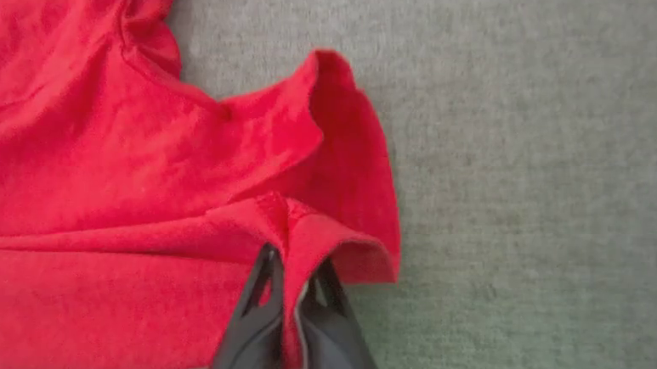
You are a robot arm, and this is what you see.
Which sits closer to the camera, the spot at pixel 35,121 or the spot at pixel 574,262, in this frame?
the spot at pixel 574,262
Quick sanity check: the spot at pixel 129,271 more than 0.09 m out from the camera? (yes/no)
yes
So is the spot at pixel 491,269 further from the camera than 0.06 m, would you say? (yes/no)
yes
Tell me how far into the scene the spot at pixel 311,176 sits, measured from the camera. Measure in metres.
0.130 m
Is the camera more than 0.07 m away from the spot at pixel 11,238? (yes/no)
yes
